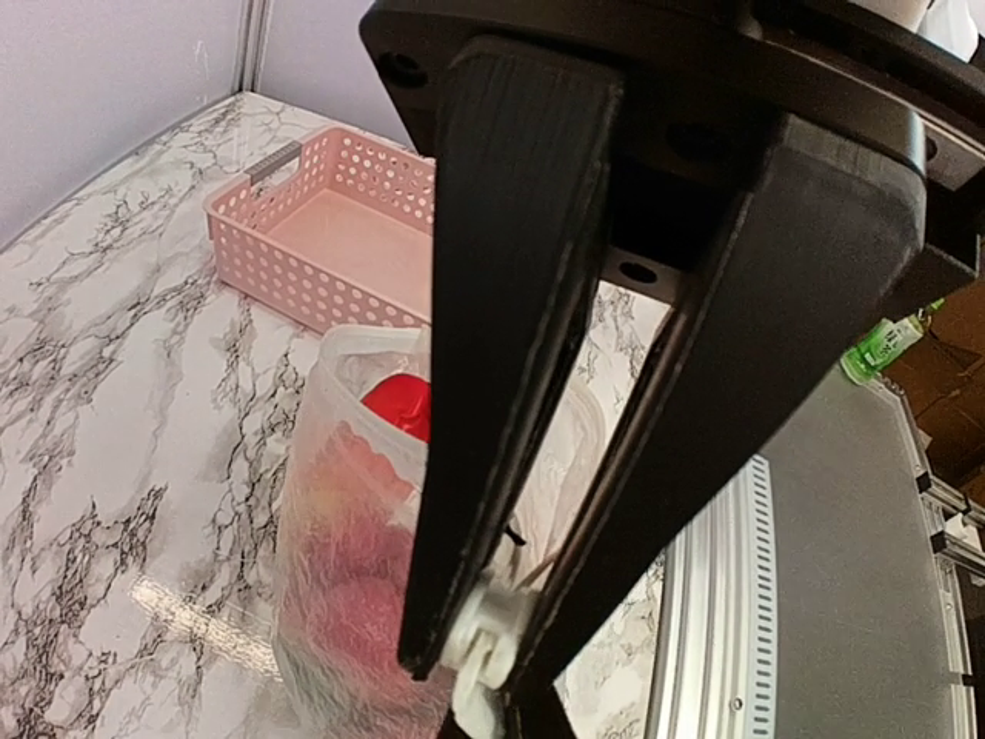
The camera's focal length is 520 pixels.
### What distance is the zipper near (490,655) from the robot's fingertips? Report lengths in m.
~0.032 m.

